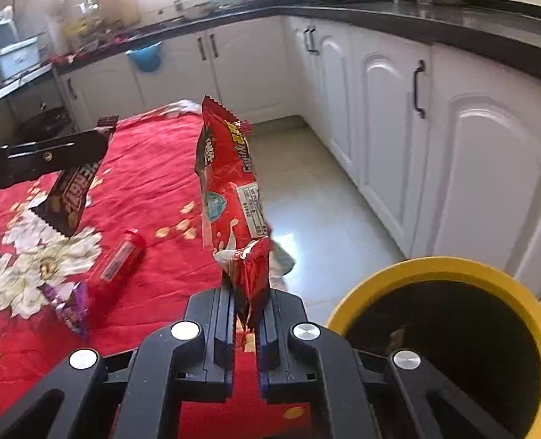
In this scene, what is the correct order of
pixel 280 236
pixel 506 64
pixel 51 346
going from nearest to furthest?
pixel 51 346 → pixel 506 64 → pixel 280 236

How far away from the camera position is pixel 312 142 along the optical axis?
1.706 metres

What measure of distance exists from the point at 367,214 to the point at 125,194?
951 millimetres

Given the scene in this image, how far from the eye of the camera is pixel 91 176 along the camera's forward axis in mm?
174

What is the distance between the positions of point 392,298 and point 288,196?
106.5 centimetres

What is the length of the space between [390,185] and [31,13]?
2.161 m

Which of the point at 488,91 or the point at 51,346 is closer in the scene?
the point at 51,346

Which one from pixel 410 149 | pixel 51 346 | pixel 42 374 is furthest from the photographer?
pixel 410 149

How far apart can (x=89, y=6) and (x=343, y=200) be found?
5.754 feet

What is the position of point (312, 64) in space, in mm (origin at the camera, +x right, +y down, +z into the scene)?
(194, -671, 1301)

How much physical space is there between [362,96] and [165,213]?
0.745 metres

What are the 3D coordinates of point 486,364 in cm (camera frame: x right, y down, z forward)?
(28.3, 19.5, 32.6)

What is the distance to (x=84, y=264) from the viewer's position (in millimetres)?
352

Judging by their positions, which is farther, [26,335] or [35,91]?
[35,91]

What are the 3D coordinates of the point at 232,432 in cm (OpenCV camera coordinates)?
(-2.5, 16.8, 21.5)

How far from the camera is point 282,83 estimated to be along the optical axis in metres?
1.695

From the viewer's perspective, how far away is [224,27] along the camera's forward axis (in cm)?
146.0

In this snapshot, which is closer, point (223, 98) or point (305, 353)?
point (305, 353)

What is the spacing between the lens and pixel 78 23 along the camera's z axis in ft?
5.186

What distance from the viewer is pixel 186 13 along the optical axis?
1.752 metres

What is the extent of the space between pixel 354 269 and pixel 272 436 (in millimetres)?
850

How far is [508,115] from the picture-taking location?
379 mm

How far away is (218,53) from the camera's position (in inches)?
60.33
